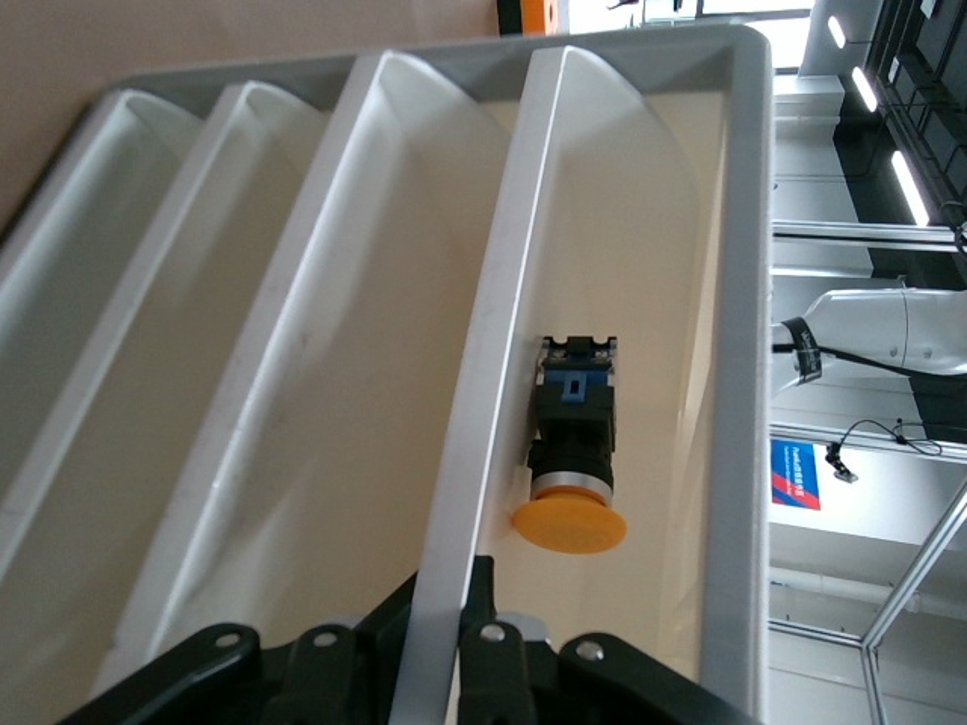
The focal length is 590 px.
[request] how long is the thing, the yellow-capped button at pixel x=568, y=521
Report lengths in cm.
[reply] The longest side of the yellow-capped button at pixel x=568, y=521 is approximately 3.5 centimetres.
